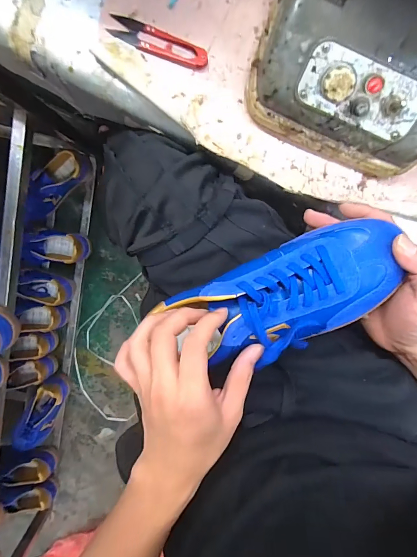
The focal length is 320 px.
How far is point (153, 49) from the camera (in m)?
0.32
